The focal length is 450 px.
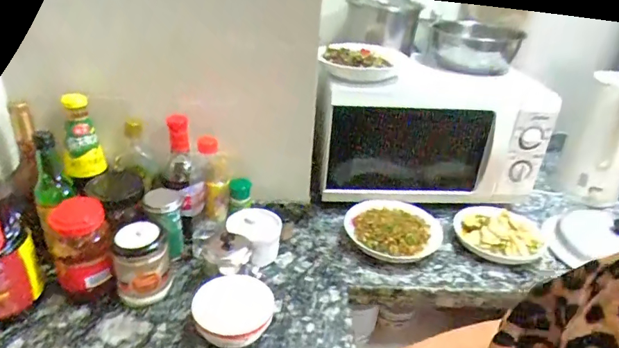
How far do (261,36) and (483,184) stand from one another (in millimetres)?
571

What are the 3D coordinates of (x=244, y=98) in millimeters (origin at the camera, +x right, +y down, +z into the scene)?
(-150, -174, 1034)

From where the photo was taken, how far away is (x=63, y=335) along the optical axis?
0.66m

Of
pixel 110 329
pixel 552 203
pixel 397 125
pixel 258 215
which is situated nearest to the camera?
pixel 110 329

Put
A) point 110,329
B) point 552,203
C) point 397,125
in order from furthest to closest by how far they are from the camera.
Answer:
point 552,203
point 397,125
point 110,329

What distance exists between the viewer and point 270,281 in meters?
0.80

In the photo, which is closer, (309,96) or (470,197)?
(309,96)

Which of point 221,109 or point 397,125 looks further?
point 221,109

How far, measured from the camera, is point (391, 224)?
0.93 m

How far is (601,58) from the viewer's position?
111.0 centimetres

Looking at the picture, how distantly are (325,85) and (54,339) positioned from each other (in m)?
0.66

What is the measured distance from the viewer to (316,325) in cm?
70.5

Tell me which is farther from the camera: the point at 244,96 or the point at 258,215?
the point at 244,96

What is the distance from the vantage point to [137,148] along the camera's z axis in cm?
81.7

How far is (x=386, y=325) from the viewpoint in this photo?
112.9 cm

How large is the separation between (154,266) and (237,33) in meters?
0.49

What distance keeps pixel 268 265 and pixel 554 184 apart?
0.82 meters

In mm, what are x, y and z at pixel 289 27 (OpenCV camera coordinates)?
(-36, -259, 790)

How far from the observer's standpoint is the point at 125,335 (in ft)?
2.18

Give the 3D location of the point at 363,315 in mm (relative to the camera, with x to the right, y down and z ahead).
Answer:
(133, 351, 1106)

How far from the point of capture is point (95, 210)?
685mm

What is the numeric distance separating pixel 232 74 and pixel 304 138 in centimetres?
21.6

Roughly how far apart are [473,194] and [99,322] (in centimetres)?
78.5
